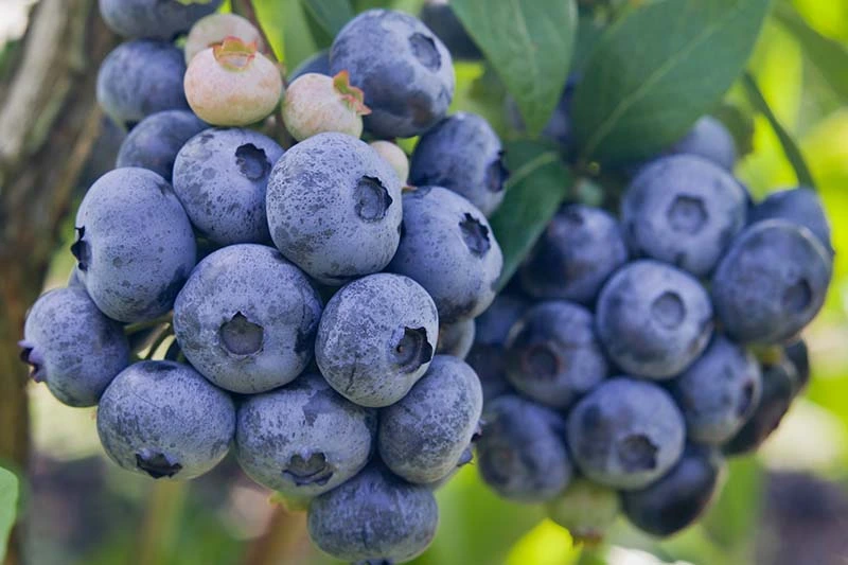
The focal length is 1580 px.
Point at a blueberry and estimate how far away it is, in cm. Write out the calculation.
Location: (133, 244)
Endpoints: (127, 168), (138, 320)
Apparent span = sqrt((138 - 127)**2 + (320 - 168)**2) = 152 px
Real span ~ 1.6 cm
Depth = focal length * real span / apparent span = 1580 * 1.6 / 152 = 16.6 cm
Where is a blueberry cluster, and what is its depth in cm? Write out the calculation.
Location: (650, 343)
Endpoints: (529, 499), (799, 188)
Apparent span = sqrt((799 - 529)**2 + (499 - 188)**2) = 412 px
Real span ~ 5.5 cm
Depth = focal length * real span / apparent span = 1580 * 5.5 / 412 = 21.1 cm
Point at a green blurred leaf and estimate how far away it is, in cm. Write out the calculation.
Location: (528, 200)
Endpoints: (501, 287), (544, 145)
Apparent span = sqrt((544 - 501)**2 + (287 - 145)**2) = 148 px
Real span ~ 2.0 cm
Depth = focal length * real span / apparent span = 1580 * 2.0 / 148 = 21.4 cm
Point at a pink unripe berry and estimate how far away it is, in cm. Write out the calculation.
Location: (232, 84)
Endpoints: (183, 82), (282, 87)
Apparent span = sqrt((282 - 183)**2 + (87 - 82)**2) = 99 px
Real span ~ 1.1 cm
Depth = focal length * real span / apparent span = 1580 * 1.1 / 99 = 17.6 cm
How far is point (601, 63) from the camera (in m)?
0.221
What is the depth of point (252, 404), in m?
0.167
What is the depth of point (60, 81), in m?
0.229
